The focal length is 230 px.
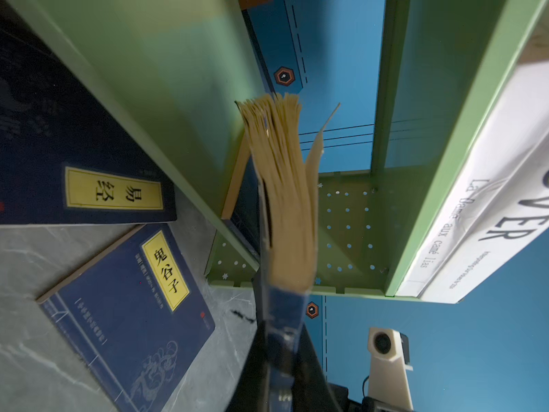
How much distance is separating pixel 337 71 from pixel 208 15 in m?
0.366

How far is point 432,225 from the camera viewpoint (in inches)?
6.13

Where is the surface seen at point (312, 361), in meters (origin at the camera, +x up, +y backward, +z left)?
(-0.046, -0.073, -0.012)

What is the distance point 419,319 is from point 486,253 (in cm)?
62.5

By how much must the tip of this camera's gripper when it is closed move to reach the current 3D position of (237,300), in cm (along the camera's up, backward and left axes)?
(-13.3, -38.8, 7.8)

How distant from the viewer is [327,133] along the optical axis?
64.4cm

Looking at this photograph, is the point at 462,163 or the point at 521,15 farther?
the point at 462,163

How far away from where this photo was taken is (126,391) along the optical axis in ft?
0.769

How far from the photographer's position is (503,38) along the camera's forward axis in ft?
0.222

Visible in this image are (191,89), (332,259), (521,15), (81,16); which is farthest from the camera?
(332,259)

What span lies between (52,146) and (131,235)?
9.7 cm

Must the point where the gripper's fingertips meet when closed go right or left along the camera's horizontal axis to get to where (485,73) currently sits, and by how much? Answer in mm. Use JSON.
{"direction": "right", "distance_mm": 70}

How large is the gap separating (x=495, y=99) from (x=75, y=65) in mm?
165

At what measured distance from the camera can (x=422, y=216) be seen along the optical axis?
0.146 m

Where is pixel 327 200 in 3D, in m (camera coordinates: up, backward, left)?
(0.009, -0.393, -0.091)

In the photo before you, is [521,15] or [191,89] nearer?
[521,15]

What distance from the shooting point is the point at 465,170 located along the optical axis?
0.115 m

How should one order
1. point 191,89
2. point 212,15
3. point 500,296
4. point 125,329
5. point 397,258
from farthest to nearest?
1. point 500,296
2. point 125,329
3. point 397,258
4. point 212,15
5. point 191,89

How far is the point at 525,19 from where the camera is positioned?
0.209 feet

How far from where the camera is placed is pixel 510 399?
1.832 feet

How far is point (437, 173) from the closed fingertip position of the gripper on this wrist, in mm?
106

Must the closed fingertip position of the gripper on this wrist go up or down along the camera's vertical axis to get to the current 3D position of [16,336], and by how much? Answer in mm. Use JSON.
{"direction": "down", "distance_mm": 35}

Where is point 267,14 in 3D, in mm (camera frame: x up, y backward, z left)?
(305, -388, 12)

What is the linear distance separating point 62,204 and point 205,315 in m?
0.222

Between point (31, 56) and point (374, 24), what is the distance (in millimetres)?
450

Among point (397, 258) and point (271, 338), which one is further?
point (397, 258)

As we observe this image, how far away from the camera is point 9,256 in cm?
16.4
